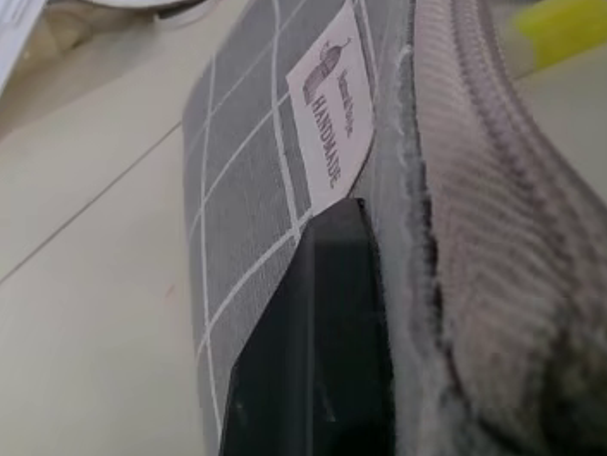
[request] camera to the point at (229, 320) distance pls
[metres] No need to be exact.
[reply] 0.14 metres
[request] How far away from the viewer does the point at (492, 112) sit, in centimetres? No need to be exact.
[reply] 7 centimetres
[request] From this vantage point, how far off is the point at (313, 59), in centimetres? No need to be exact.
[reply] 14 centimetres
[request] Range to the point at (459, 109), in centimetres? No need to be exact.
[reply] 7 centimetres
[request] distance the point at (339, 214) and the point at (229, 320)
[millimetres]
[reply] 63 millimetres
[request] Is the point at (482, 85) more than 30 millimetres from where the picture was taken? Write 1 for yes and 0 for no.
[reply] 1
